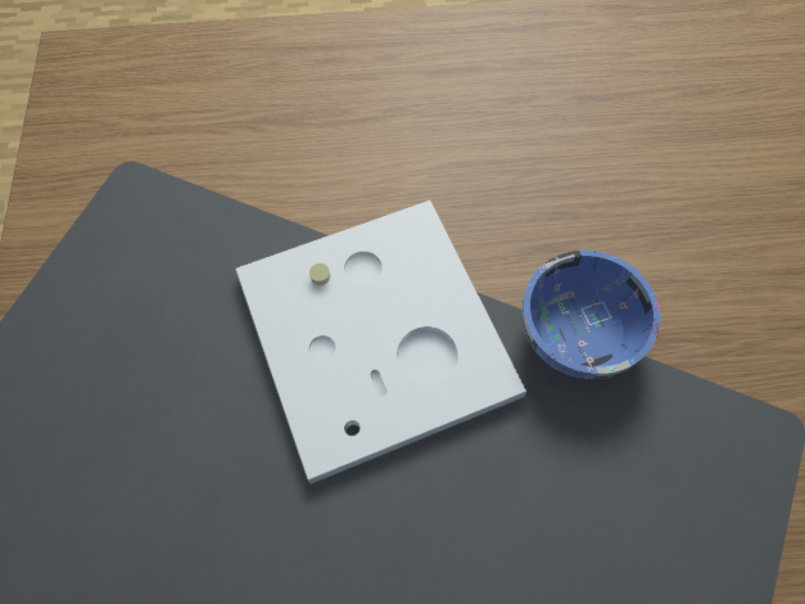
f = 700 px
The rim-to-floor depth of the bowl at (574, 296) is 0.03 m.
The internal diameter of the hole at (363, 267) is 0.03 m.
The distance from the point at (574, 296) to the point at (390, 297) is 0.13 m.
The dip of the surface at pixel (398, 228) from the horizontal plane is 0°.
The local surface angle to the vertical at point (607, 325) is 90°.
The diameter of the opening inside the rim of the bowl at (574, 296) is 0.08 m.
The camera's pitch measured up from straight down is 26°.
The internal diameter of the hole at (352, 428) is 0.01 m.
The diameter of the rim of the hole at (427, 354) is 0.04 m.
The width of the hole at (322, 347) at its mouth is 0.02 m.
